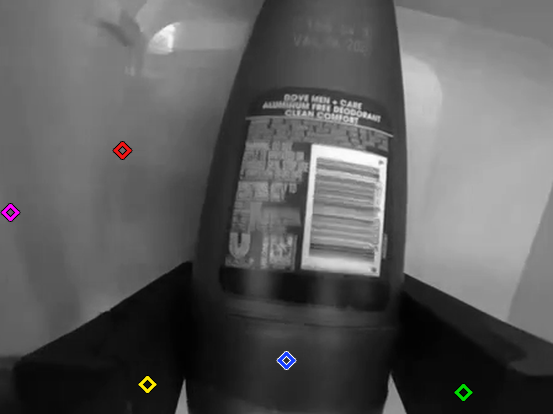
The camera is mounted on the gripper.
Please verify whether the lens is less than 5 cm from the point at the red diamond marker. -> No
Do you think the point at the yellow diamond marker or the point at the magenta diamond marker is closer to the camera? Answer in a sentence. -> Looking at the point at the yellow diamond marker and the point at the magenta diamond marker, the camera sits closer to the point at the yellow diamond marker.
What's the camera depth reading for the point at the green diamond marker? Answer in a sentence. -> The range from the camera to the point at the green diamond marker is 6.9 cm.
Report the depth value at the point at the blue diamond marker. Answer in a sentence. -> The point at the blue diamond marker is at a depth of 7.3 cm.
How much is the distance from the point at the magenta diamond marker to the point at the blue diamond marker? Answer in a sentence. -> The 3D distance between the point at the magenta diamond marker and the point at the blue diamond marker comes to 8.1 cm.
